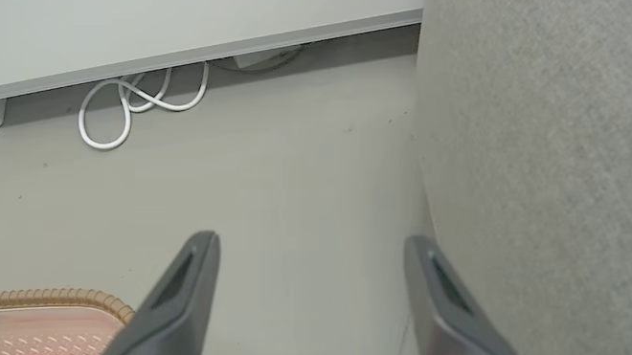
distance from camera to the point at x=366, y=289 (cm)? Estimated at 46.2 cm.
What is the Euclidean distance between the point at x=247, y=33 and the point at x=110, y=0 (cm)? Just about 17.1 cm.
Compare the point at x=622, y=331 with the point at x=381, y=133: which one is closer to the camera? The point at x=622, y=331 sits closer.
How far away from the viewer does the point at x=165, y=121 sit (cm)? 68.4 cm.
how far away is the point at x=57, y=329 from the camera in this shot
Give it in cm. Maybe 33.6 cm.
distance camera the point at x=110, y=0
Give it in cm. 59.1 cm.
how far away is the point at x=247, y=33 from the camera in this shot
Give it in cm. Its depth is about 64.3 cm.
